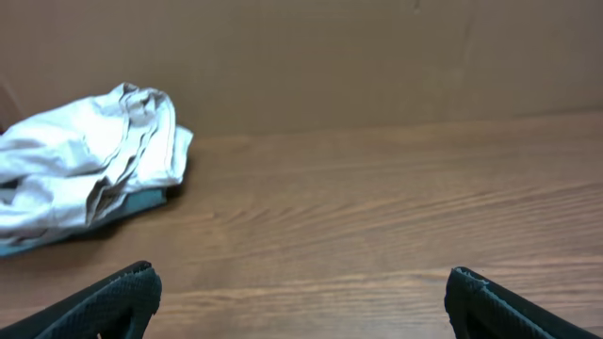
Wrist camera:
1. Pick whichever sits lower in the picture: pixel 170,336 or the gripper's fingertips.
pixel 170,336
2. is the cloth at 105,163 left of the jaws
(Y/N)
Y
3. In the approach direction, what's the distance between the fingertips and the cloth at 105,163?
26 cm
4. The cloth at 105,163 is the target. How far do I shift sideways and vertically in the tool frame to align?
left: 24 cm, then down: 8 cm
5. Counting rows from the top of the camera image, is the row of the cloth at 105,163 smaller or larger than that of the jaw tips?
smaller
